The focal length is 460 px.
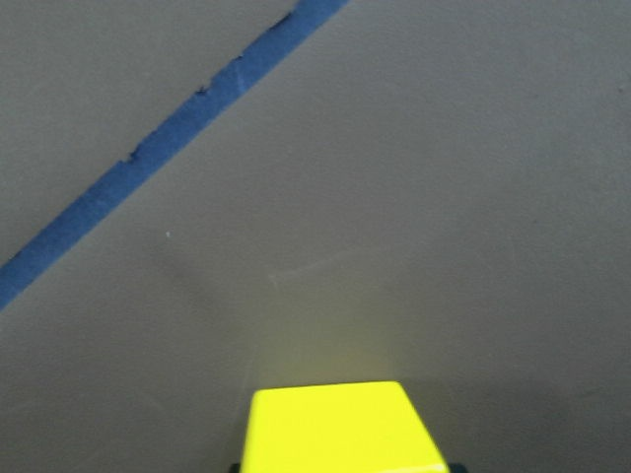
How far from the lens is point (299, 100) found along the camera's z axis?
0.144m

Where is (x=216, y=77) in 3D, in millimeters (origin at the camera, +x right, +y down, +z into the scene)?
(-31, -50, 142)

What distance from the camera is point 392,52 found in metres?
0.144

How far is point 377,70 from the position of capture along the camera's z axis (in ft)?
0.473

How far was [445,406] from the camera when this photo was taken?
157 millimetres

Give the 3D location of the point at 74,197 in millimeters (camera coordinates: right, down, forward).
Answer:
(-75, -13, 143)

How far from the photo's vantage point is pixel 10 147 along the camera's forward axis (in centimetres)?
14.0

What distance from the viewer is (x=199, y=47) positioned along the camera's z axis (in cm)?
14.0

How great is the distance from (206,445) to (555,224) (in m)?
0.138

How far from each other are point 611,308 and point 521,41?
95mm

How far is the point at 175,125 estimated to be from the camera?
5.61 inches

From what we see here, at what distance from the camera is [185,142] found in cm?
14.3

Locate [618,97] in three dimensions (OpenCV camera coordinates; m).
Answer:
(0.099, -0.047, 0.150)

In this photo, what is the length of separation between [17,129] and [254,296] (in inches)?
3.50

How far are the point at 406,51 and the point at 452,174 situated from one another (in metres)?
0.042

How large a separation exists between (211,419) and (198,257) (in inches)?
2.14

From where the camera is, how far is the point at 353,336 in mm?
153

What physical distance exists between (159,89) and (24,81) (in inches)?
1.59
